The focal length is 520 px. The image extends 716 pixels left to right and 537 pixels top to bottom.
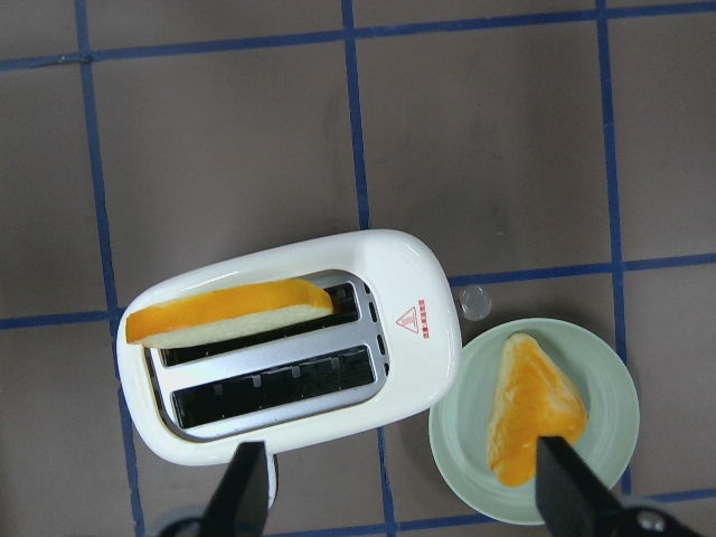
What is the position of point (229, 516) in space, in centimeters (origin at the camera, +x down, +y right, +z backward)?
(5.3, -2.8, -11.1)

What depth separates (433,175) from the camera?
1.606ft

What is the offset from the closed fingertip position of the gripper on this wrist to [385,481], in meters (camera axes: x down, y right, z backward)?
(0.152, 0.013, -0.351)

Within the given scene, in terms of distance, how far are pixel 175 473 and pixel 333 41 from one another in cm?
43.9

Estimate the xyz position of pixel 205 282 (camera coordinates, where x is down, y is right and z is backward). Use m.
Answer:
(0.009, -0.099, -0.332)

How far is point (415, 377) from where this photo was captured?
33.3 cm

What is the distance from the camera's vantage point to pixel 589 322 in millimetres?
504

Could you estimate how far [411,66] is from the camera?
482mm

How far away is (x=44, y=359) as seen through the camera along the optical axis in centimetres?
49.5

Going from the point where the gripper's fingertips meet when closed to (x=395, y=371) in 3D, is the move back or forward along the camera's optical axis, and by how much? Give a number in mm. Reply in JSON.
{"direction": "forward", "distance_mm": 173}

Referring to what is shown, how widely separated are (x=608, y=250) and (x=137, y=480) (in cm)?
50.7

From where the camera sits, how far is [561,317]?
19.78 inches

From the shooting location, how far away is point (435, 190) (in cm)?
49.1

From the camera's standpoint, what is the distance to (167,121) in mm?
480

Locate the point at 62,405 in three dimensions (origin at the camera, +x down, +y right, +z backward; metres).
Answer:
(0.132, -0.287, -0.499)

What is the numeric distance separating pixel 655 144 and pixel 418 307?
0.324 meters

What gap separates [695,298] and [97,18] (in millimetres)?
621

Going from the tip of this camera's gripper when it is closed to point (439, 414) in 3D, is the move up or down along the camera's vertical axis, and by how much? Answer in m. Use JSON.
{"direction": "down", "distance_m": 0.080}

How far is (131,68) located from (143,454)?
0.365 meters

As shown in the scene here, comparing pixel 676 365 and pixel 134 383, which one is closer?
pixel 134 383

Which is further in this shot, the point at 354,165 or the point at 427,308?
the point at 354,165

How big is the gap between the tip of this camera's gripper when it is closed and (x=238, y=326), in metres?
0.151

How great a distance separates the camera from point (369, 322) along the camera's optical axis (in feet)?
1.102

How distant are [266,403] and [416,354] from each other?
4.34 inches

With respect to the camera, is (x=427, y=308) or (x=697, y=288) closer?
(x=427, y=308)
